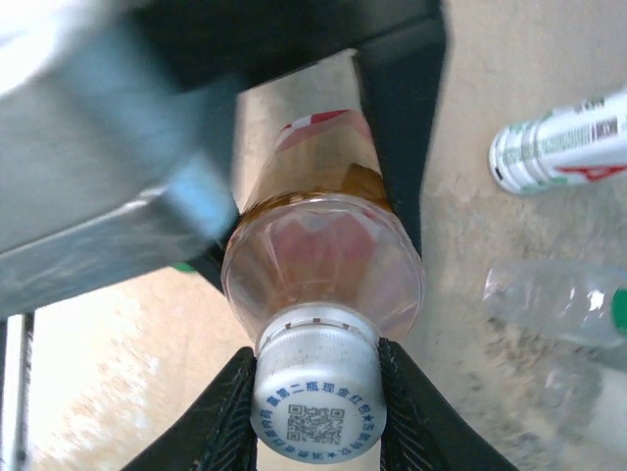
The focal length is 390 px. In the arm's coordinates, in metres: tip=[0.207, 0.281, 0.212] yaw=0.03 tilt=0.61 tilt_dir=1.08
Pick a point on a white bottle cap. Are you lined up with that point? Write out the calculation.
White bottle cap: pixel (318, 402)
Going straight down, the gripper lands at: (319, 364)
Gap right in the picture ≈ -0.006 m
Gap up in the picture ≈ -0.003 m
Picture right, in the arm's axes = (cos(yaw), sin(yaw)) = (cos(0.03), sin(0.03)) = (1.000, 0.030)
Picture up, in the arm's axes = (-sin(yaw), cos(yaw)) = (-0.030, 1.000)
Move = gap right × picture right + gap up × picture up = -0.006 × (1.000, 0.030) + (-0.003) × (-0.030, 1.000) = (-0.006, -0.003) m
Goal = tip + move = (0.207, 0.281) + (-0.006, -0.003) = (0.201, 0.278) m
Length of the move = √((-0.006)² + (-0.003)²) = 0.007 m
Lined up (within 0.02 m)? 0.007 < 0.02, so yes
